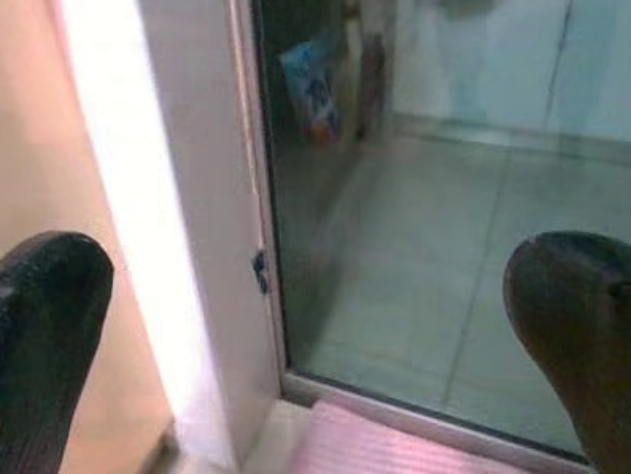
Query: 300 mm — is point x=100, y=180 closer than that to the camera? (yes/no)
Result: no
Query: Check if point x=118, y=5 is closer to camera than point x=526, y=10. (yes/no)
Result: yes
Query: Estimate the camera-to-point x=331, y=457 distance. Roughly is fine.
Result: 848 mm
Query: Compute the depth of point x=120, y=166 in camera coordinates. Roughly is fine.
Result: 488 mm
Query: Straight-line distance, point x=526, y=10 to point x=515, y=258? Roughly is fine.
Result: 1044 mm
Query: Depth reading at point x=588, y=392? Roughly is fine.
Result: 89 mm
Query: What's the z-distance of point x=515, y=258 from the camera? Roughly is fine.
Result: 104 mm
